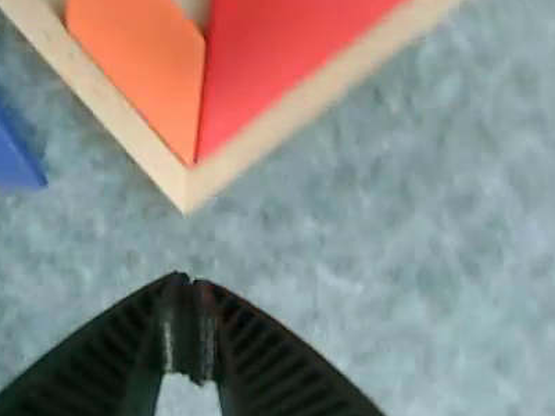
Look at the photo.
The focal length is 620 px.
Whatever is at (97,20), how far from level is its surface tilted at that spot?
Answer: 3°
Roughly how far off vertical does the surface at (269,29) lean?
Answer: 87°
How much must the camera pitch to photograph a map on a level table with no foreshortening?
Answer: 20°
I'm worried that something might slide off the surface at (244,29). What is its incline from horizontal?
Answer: 2°
